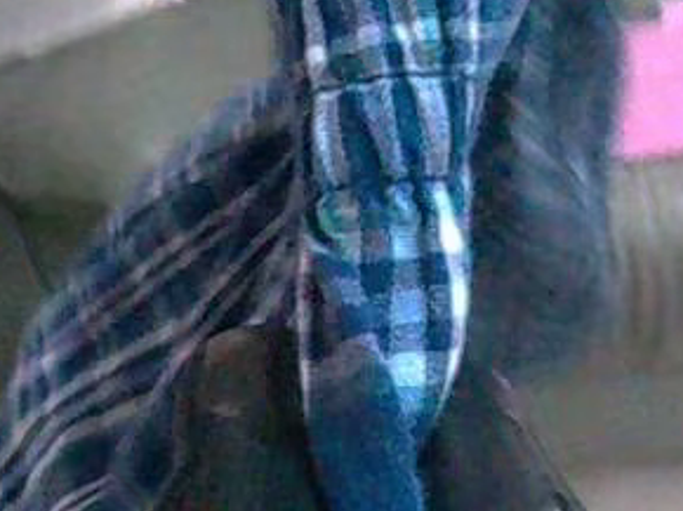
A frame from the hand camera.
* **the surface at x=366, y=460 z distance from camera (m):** 0.063
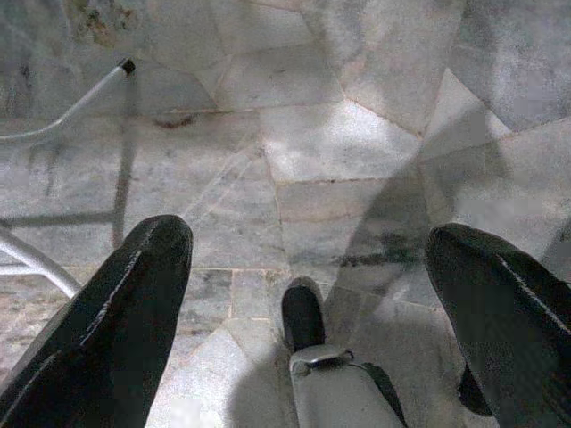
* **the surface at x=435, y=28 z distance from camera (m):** 0.658
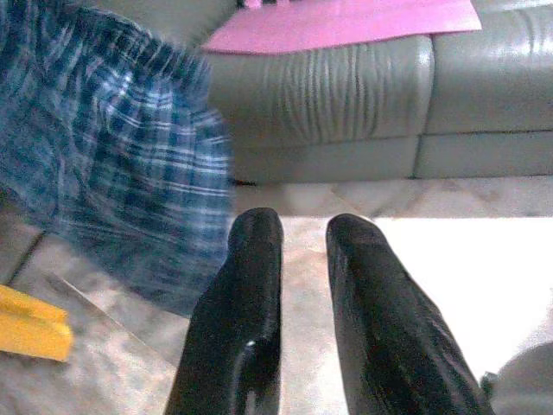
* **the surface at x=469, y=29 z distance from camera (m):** 0.705
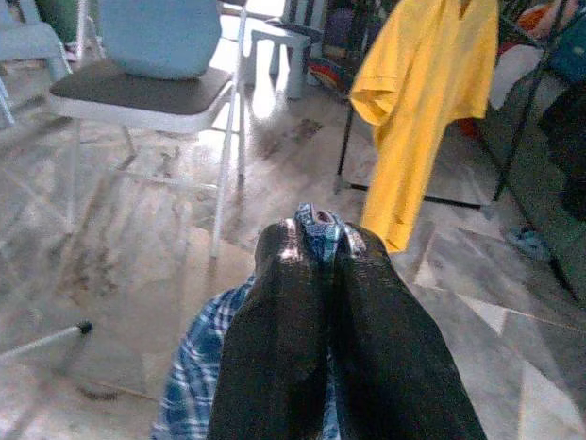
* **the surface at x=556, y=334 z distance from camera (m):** 0.937
